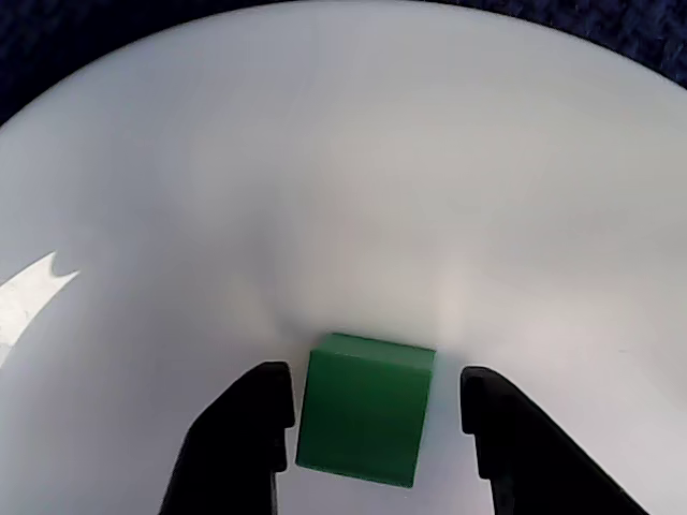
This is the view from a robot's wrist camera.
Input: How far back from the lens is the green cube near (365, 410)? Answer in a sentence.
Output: The camera sees the green cube near (365, 410) at a depth of 9.2 cm.
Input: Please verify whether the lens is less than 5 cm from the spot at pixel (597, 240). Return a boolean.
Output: False
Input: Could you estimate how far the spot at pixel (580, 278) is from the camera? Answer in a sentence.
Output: In this image, the depth of the spot at pixel (580, 278) is roughly 10.5 cm.
